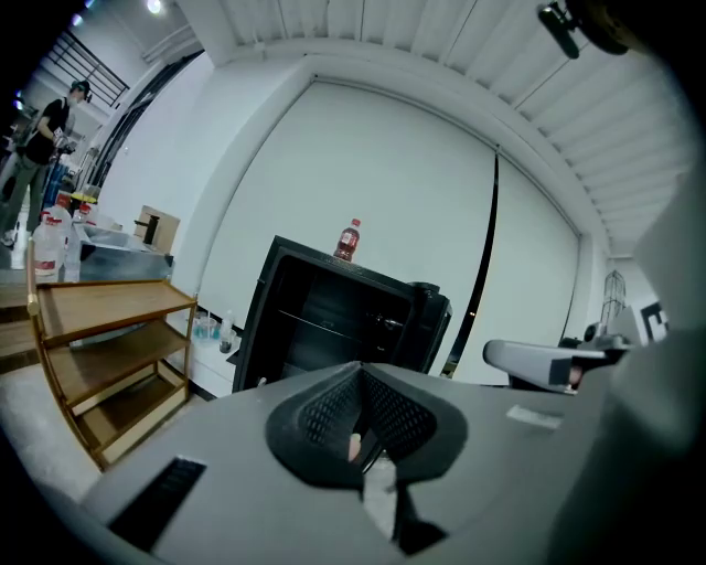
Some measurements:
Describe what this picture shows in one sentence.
A wide-angle view past a gripper shows an indoor space with pale walls, a tiered wooden rack, an open black box-like appliance with a bottle on top, and a person standing off to the left.

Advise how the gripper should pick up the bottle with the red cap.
Grasp it gently around the middle and keep it upright while lifting.

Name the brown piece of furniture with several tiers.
A wooden shelf rack

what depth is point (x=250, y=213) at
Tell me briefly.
Somewhere near 90.4 cm.

